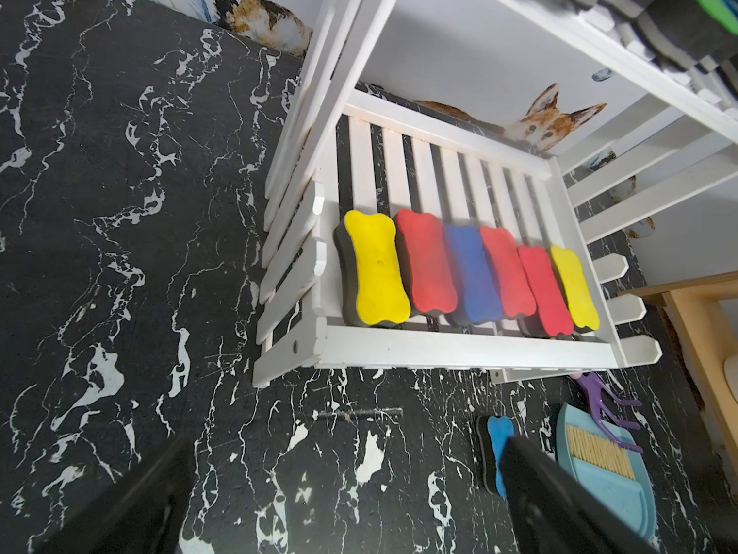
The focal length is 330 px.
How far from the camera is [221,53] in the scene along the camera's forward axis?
39.4 centimetres

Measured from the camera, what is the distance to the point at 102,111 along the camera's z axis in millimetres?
303

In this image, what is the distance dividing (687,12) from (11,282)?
1.399 ft

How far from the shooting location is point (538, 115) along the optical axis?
62.8cm

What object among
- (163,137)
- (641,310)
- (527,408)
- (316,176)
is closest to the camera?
(316,176)

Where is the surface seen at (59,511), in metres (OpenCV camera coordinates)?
(-0.205, 0.145, 0.206)

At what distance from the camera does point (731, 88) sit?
0.195 meters

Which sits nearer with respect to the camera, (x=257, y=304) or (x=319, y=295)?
(x=319, y=295)

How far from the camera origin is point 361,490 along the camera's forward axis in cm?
29.8

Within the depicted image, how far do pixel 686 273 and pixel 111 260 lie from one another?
92.6 centimetres

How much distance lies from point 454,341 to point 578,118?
0.637 metres

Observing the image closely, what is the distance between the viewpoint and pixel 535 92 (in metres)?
0.580

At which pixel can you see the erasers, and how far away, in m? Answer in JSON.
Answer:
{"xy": [473, 273], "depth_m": 0.236}

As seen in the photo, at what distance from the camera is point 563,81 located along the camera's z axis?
1.863ft

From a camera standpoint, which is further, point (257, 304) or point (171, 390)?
point (257, 304)

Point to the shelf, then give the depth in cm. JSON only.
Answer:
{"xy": [449, 345], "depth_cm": 21.7}

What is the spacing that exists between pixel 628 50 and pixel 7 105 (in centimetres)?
45.7

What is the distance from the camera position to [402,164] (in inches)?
10.67

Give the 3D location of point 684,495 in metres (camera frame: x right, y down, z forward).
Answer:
(0.454, 0.295, 0.508)
